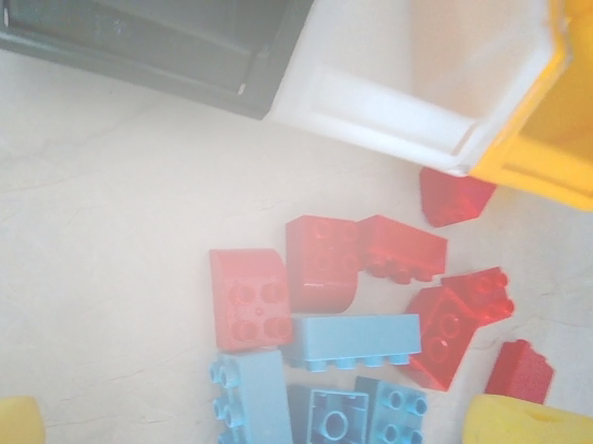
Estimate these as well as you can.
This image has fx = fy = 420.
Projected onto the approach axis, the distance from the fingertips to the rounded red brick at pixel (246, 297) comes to 9 centimeters.
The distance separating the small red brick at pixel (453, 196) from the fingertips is 20 centimeters.
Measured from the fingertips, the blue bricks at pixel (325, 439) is 12 centimeters away.
